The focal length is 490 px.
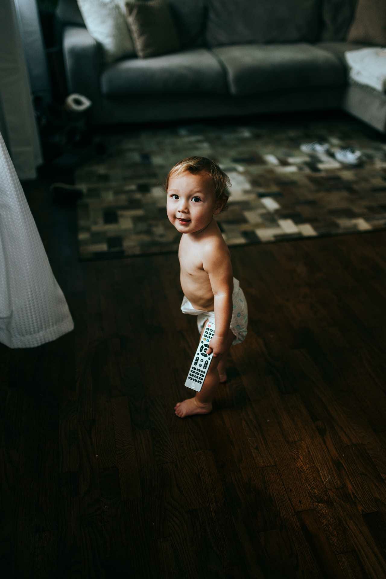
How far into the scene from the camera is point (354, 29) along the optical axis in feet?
12.5

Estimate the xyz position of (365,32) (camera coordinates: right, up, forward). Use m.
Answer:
(1.33, 1.98, 3.74)

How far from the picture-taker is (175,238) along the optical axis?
2287 mm

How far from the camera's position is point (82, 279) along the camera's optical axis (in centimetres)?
202

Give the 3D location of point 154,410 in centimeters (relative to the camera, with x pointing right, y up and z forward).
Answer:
(-11, -36, 144)

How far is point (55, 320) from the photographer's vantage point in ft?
5.33

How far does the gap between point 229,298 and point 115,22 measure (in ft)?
9.14

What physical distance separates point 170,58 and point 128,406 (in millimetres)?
2648

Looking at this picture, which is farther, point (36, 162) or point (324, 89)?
point (324, 89)

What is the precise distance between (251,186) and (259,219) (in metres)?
0.39

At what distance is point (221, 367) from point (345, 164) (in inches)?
78.4

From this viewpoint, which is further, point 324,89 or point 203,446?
point 324,89

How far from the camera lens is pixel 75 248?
221cm

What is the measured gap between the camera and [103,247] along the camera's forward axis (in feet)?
7.27

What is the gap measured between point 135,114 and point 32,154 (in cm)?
88

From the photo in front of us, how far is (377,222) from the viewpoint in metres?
2.42

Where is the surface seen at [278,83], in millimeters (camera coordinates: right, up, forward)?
(583, 1408, 3320)

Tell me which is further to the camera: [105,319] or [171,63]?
[171,63]

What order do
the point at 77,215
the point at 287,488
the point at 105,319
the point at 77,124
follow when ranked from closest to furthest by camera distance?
the point at 287,488, the point at 105,319, the point at 77,215, the point at 77,124

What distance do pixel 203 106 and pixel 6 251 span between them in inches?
93.2

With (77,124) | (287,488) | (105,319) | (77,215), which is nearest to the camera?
(287,488)

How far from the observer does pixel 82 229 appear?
7.73 feet

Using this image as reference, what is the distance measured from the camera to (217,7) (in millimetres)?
3650
